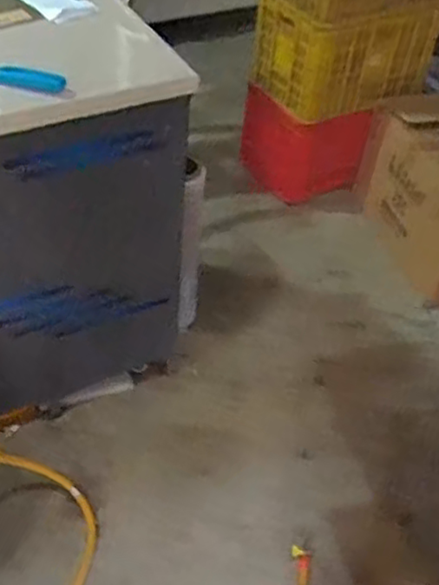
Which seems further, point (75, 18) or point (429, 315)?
point (429, 315)

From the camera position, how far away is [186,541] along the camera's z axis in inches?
59.70

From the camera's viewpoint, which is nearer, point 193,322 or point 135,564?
point 135,564

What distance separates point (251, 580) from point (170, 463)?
39.0 cm

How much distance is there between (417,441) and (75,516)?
0.925 meters

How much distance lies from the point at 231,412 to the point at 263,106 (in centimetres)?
108.1

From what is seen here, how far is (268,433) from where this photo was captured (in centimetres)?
187.3

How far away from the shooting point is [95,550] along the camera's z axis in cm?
146.1

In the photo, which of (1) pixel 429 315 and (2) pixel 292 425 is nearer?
(2) pixel 292 425

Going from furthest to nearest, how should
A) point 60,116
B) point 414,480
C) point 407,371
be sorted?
point 407,371, point 414,480, point 60,116

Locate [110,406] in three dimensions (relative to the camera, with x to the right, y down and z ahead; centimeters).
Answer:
(-29.7, 31.0, 181.2)

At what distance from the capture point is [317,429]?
6.101 ft

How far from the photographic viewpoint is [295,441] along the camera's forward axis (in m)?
1.809

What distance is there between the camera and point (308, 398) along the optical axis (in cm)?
192.9

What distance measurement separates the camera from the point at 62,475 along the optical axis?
161.6cm

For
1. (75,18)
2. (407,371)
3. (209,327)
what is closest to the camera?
(75,18)

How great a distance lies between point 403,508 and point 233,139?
1526mm

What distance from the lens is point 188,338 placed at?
195.4cm

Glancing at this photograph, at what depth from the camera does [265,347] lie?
2021 millimetres

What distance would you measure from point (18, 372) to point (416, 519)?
1067 mm

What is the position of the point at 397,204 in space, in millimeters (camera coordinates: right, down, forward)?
(594, -288, 2323)

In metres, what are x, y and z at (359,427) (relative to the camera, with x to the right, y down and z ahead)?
(0.388, 0.377, 1.868)

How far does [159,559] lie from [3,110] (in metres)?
0.997
